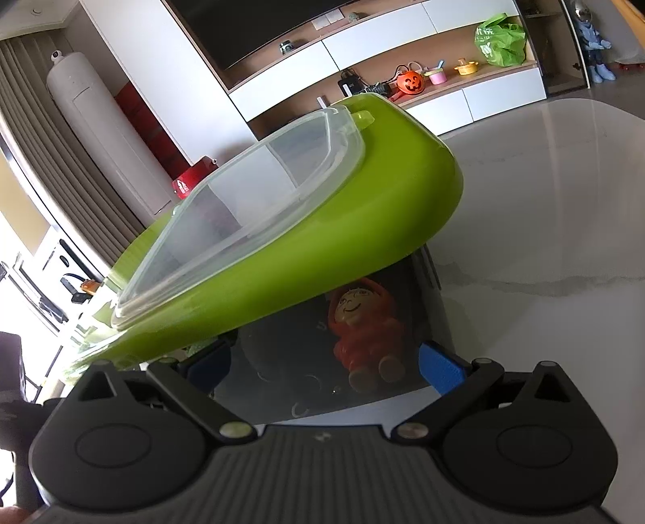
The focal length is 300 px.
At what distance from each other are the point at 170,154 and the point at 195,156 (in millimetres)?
273

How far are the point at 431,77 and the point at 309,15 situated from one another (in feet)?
2.375

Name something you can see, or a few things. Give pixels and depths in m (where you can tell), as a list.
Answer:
- box (407,282)
- orange doll (367,327)
- tall white cylinder (100,120): 1.187 m
- clear plastic window (250,201)

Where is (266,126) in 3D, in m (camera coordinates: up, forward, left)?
(0.847, 1.572, 0.343)

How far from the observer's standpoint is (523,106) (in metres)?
1.216

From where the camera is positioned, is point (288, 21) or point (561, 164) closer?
point (561, 164)

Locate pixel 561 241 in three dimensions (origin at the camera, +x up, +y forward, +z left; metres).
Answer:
(0.026, 0.193, -0.198)

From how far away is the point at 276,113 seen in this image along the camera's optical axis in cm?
155.3

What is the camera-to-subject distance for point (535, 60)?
102.4 centimetres

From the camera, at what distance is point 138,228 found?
1.495 meters

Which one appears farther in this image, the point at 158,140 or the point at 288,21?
the point at 158,140

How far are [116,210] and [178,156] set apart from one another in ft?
1.639

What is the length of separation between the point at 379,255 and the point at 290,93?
148.7 cm

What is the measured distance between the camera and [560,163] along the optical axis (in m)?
0.253

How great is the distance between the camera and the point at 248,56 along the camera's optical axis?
1244 mm

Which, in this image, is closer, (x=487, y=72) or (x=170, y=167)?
(x=487, y=72)

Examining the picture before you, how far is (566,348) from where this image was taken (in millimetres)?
140

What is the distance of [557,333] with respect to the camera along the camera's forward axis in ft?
0.495
